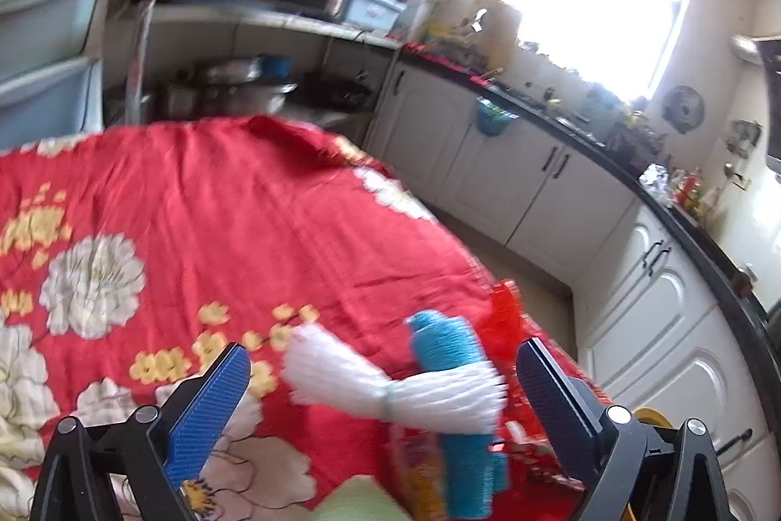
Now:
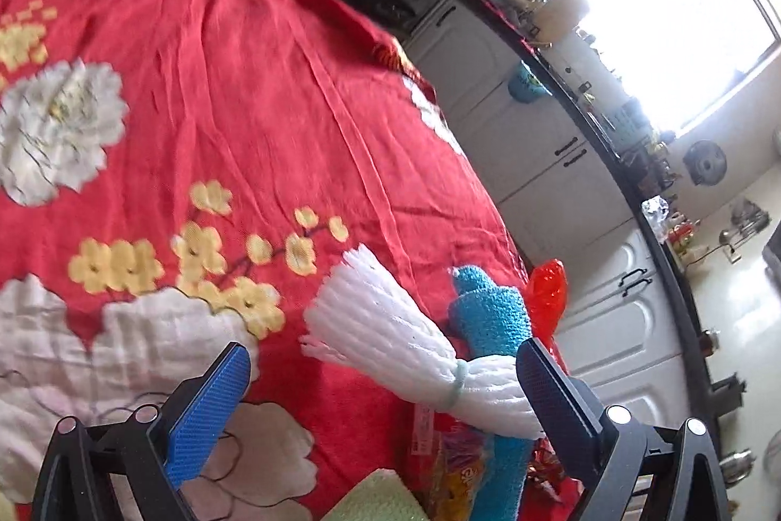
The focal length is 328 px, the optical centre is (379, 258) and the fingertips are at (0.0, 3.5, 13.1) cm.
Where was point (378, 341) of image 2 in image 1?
[320, 379]
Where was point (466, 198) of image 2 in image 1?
[425, 256]
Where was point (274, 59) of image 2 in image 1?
[240, 195]
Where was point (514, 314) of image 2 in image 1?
[456, 338]
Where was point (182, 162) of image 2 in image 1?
[189, 295]
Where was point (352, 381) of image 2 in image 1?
[335, 416]
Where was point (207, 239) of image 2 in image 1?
[216, 341]
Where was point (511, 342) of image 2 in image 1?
[453, 361]
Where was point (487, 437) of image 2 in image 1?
[429, 435]
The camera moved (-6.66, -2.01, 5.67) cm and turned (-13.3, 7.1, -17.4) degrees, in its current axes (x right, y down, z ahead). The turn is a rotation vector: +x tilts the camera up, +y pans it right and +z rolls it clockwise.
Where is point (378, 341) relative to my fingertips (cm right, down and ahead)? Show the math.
Match in image 1: (320, 379)
Lens distortion: small
With the camera's turn undone = (320, 379) rotated by (13.3, -7.1, 17.4) degrees = (259, 273)
Disparity in x = 259 - 378 = -119 px
Pixels from centre = 259 - 379 = -120 px
Depth = (focal length * move right - pixels from centre * move ahead) / disparity = (328 * (-6.66) - (-120) * 5.67) / (-119) = (-2184.48 - (-680.4)) / (-119) = -1504.08 / (-119) = 12.6 cm
Right of the camera = (x - centre x) * depth / focal length = (378 - 379) * 12.6 / 328 = 0.0 cm
Down from the camera = (y - centre y) * depth / focal length = (341 - 258) * 12.6 / 328 = 3.2 cm
Offset = (right, down, depth) - fingertips = (0.0, 3.2, 12.6) - (0.0, 3.5, 13.1) = (0.0, -0.3, -0.5) cm
Between the fingers? yes
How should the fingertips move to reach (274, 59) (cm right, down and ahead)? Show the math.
Match in image 1: (240, 195)
Lens distortion: too large to triangulate
Depth by eye: about 23.9 cm
Right of the camera: about -9.2 cm
Down from the camera: about -17.5 cm
Offset = (right, down, depth) - fingertips = (-9.2, -17.5, 23.9) - (0.0, 3.5, 13.1) = (-9.2, -21.0, 10.8) cm
Between the fingers? no
